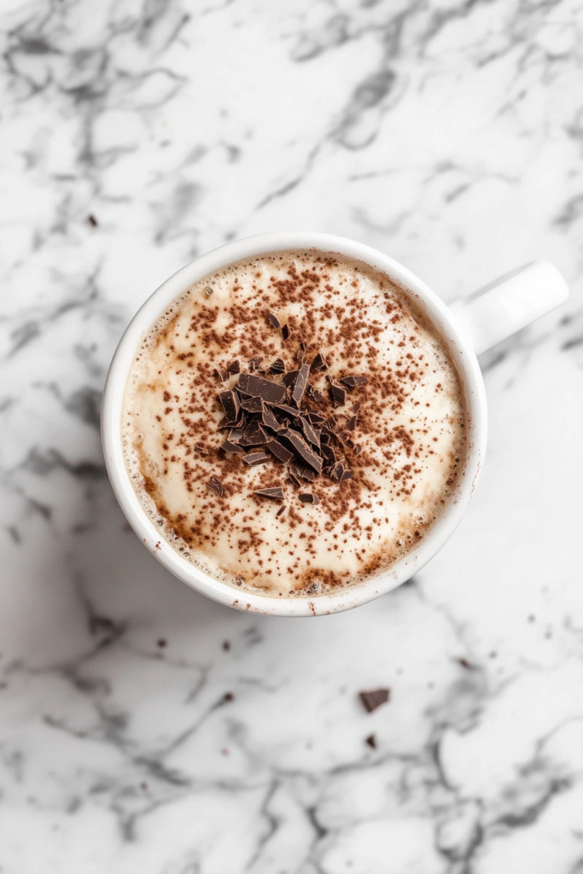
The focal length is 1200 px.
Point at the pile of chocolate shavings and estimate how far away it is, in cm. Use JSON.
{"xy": [289, 422], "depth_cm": 25.4}
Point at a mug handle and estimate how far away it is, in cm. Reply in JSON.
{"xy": [510, 304], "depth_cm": 25.9}
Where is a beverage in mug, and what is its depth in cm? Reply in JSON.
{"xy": [304, 416], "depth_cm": 25.4}
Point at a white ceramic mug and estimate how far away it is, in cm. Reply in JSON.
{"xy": [451, 326], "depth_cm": 26.2}
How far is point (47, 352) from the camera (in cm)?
30.2
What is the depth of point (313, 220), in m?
0.31
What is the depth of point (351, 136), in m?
0.31
